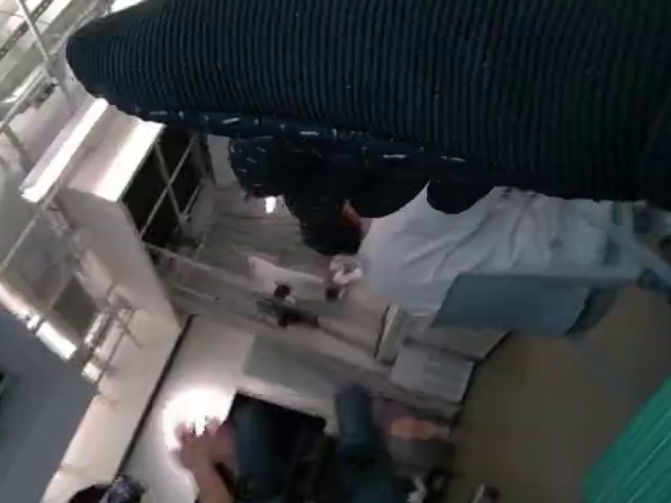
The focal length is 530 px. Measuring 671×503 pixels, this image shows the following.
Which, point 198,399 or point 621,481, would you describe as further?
point 198,399

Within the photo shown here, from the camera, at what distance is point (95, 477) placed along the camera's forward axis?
409.2 cm

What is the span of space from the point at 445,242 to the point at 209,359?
3645mm

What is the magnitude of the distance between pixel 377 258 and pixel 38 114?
2285 millimetres

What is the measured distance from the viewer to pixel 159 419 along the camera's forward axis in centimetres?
437.0

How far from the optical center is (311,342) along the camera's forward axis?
444.1 cm

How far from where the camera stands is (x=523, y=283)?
127.2 cm

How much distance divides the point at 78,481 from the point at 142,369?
0.990 metres

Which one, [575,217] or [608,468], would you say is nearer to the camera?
[608,468]

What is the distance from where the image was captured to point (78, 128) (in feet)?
8.950

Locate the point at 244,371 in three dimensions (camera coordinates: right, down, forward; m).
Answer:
(-0.798, 1.053, 4.587)

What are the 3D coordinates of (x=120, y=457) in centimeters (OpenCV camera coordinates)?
(-175.5, 168.1, 417.2)

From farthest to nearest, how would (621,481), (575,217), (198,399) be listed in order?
1. (198,399)
2. (575,217)
3. (621,481)

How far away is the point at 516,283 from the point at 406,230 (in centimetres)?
31.5

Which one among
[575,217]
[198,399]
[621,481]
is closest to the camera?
[621,481]

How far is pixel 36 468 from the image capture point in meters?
3.147

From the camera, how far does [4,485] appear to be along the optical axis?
2926 mm

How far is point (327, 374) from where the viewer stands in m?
4.592

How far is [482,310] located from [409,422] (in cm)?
300.0

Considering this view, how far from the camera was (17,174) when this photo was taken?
2647mm

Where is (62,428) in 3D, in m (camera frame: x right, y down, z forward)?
(-1.781, 1.157, 3.326)

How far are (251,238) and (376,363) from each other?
5.842ft

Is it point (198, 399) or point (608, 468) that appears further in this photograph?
point (198, 399)
